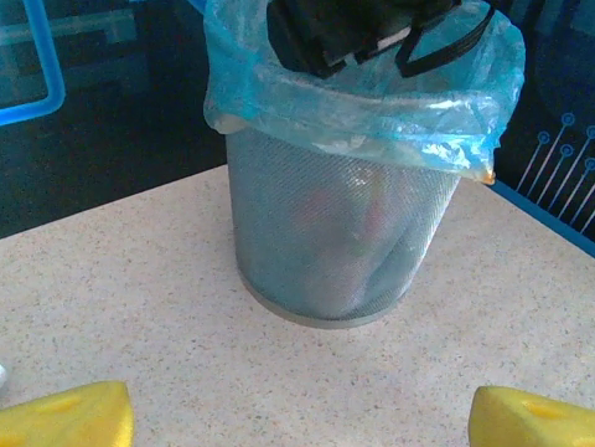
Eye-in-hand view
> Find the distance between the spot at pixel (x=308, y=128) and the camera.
32.2 centimeters.
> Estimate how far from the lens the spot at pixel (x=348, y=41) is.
28.8 centimeters.
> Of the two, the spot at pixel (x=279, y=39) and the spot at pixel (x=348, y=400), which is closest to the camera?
The spot at pixel (x=279, y=39).
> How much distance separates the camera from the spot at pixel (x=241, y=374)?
46.8 centimeters.
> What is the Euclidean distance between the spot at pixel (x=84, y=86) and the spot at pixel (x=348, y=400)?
43.7 centimeters.
